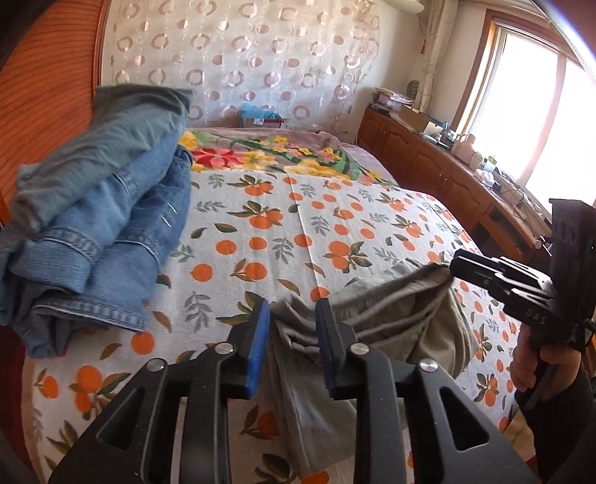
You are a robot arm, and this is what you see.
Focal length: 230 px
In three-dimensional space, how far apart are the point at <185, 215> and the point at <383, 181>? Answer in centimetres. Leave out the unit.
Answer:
104.5
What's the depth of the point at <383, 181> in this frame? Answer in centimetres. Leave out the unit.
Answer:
104.3
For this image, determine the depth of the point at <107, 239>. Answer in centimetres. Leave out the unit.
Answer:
11.6
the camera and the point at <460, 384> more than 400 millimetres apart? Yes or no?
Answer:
no
